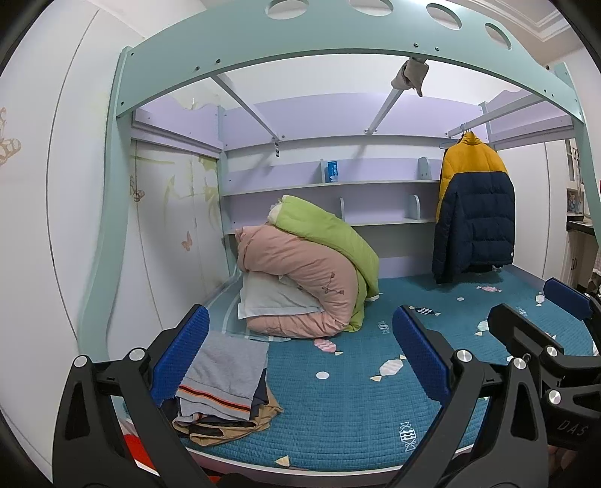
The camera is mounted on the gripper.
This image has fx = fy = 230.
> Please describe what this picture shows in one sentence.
The picture shows a bed with a pale green frame and a teal mattress cover, on which lie bundled pink and green bedding and a pile of folded clothes, with lilac shelves behind and black gripper fingers with blue pads in the foreground.
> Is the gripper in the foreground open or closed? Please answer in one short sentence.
The gripper is open.
> Measured from the camera, is the spot at pixel x=425, y=287 farther than the spot at pixel x=154, y=157?
Yes.
> From this vantage point, how far off is the blue bed at x=357, y=394, in centimeters? Round it.
~55 cm.
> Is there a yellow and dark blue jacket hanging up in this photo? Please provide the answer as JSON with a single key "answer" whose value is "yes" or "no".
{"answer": "yes"}
